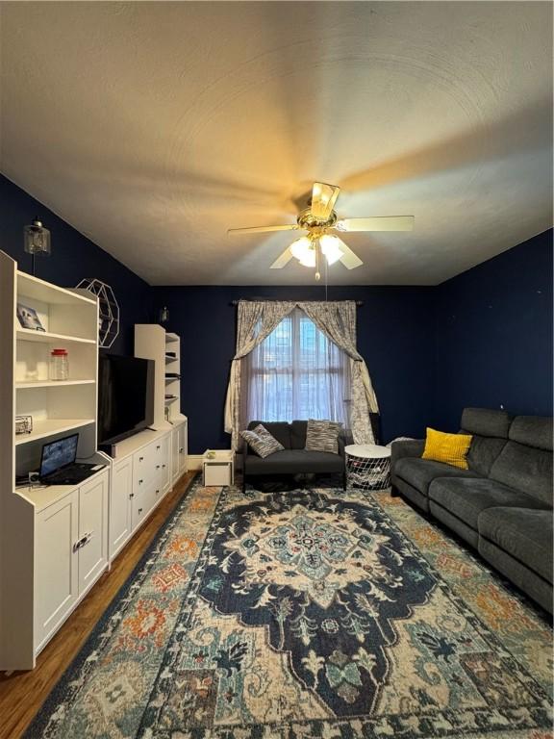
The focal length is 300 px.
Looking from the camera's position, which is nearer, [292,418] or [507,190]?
[507,190]

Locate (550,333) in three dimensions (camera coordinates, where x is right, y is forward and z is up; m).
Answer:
(2.52, 2.78, 0.33)

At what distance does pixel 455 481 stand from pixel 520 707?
156cm

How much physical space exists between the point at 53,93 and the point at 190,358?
133 inches

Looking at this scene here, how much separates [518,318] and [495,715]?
10.3 ft

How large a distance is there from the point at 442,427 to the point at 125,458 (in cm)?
412

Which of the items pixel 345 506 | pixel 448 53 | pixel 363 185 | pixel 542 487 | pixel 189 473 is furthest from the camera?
pixel 189 473

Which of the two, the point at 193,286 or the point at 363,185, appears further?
the point at 193,286

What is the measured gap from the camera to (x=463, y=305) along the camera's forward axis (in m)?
3.98

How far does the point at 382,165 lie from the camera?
1832mm

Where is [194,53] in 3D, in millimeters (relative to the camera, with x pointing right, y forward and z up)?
(-323, 1187, 1241)

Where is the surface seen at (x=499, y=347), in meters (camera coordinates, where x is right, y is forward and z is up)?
(2.50, 3.40, 0.24)

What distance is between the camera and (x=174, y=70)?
125 cm

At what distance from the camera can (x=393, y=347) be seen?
461 centimetres

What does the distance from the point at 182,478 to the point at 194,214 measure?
10.6ft

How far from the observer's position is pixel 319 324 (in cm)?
444

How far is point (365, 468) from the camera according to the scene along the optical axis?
12.1ft

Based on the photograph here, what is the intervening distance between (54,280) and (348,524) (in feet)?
10.8

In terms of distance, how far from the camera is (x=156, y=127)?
60.4 inches

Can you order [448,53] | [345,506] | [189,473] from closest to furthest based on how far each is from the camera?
[448,53], [345,506], [189,473]

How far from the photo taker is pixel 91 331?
225cm

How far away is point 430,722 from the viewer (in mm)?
1247

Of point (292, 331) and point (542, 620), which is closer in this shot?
point (542, 620)
